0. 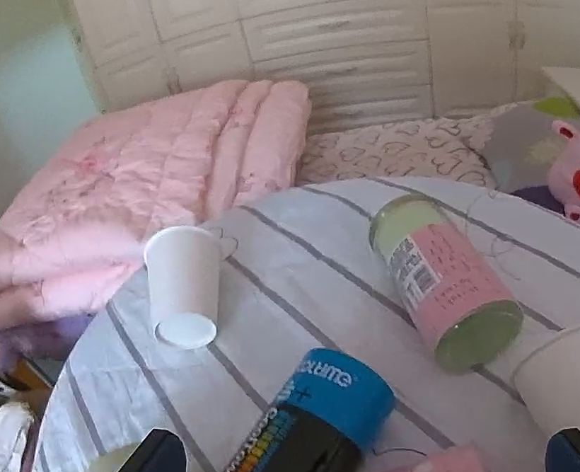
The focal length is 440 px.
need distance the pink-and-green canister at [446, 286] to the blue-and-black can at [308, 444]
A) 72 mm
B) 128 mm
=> B)
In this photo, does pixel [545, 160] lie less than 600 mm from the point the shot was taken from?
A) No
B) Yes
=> A)
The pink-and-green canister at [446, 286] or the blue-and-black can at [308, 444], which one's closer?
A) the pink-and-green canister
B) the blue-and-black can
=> B)
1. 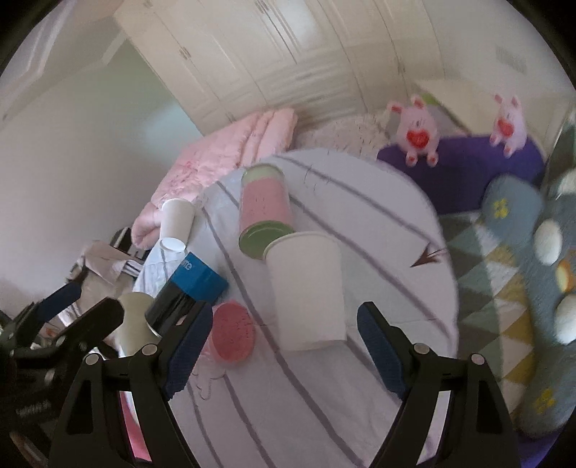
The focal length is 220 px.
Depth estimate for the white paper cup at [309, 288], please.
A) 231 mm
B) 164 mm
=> B)
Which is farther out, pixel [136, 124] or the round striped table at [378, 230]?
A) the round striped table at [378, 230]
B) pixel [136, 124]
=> B)
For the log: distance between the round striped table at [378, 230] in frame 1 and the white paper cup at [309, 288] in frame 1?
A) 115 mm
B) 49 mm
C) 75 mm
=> A)
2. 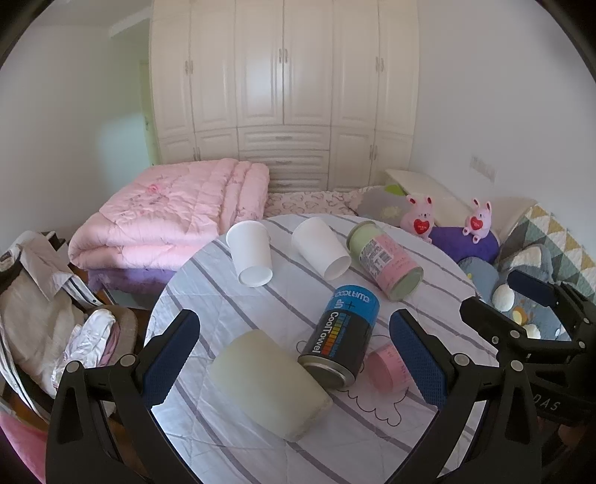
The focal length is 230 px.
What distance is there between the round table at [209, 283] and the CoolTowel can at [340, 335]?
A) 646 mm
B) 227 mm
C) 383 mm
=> B)
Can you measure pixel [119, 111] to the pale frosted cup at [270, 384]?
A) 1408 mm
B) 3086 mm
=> B)
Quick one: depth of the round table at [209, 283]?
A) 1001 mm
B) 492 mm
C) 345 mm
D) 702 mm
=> C)
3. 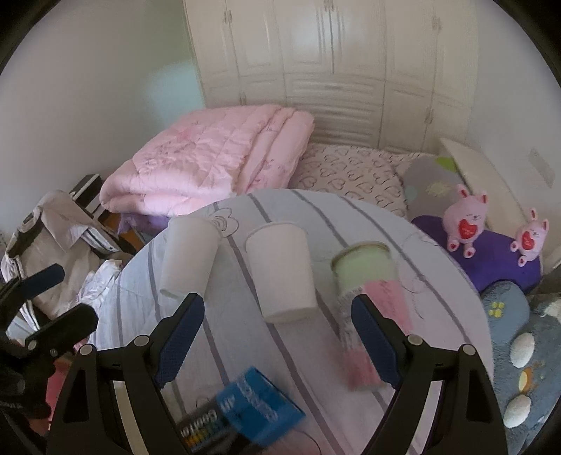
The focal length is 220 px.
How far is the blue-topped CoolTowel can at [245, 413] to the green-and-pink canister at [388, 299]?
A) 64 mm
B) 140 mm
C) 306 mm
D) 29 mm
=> B)
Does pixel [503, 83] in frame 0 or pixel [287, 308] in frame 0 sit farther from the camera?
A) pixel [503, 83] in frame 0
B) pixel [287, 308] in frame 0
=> A)
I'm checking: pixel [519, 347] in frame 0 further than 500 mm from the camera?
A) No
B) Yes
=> A)
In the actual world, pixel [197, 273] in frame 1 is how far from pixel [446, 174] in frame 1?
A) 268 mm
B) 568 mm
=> B)
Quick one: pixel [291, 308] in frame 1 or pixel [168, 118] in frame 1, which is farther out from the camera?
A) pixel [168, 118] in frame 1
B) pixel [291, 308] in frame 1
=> A)
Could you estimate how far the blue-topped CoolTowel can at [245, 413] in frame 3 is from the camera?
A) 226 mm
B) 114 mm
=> B)
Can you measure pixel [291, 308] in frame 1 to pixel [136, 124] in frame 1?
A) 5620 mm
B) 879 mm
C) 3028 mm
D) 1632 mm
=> C)
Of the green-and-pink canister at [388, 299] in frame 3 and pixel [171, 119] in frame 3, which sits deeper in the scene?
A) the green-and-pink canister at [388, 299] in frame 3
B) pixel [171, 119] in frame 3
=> B)
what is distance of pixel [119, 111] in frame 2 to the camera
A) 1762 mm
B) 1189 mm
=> A)
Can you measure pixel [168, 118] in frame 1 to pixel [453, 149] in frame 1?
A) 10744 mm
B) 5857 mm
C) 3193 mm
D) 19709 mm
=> C)
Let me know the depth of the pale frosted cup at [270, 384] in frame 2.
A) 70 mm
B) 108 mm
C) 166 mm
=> C)
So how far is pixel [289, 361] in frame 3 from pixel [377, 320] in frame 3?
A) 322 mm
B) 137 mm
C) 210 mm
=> B)
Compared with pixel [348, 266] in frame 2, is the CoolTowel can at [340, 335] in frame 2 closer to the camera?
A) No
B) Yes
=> B)
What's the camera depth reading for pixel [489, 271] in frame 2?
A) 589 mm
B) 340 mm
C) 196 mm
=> A)
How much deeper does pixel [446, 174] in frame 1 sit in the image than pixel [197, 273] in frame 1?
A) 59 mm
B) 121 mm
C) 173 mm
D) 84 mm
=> C)
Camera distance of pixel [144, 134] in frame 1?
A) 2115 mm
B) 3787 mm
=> A)
